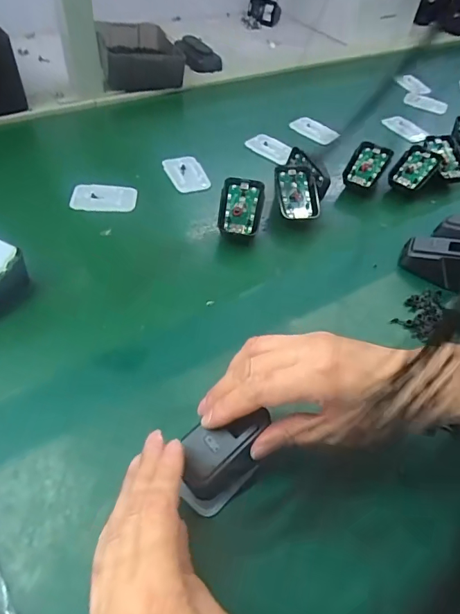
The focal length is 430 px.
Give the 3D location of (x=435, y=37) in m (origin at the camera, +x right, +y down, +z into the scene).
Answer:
(0.453, -0.596, 0.949)

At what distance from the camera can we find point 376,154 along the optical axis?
1.745 feet

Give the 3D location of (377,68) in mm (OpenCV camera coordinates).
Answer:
(279, -453, 815)

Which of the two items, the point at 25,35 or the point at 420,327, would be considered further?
the point at 25,35

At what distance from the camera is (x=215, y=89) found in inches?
26.54

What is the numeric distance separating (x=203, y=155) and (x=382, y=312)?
1.270 ft

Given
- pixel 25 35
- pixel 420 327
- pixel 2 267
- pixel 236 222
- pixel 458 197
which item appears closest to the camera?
pixel 2 267

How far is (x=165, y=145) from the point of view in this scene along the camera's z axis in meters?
0.65

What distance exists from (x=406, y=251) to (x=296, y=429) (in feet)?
0.86

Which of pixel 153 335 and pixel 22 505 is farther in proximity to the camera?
pixel 153 335

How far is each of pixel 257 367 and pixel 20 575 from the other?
18.0cm

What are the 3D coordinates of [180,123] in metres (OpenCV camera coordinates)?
(-0.073, -0.271, 0.636)

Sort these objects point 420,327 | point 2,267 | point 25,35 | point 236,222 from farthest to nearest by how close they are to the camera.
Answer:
1. point 25,35
2. point 236,222
3. point 420,327
4. point 2,267

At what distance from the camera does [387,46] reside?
94.6cm

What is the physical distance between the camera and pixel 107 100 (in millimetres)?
611

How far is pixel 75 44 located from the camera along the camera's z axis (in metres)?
0.56

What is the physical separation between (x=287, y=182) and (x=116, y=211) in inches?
7.56

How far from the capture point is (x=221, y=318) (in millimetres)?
395

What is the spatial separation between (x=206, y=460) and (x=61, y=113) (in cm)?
51.9

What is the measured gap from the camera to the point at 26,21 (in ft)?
2.37

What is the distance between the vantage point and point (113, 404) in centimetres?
31.5

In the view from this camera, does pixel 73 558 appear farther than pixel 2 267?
No

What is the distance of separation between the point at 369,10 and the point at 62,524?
3.282 feet
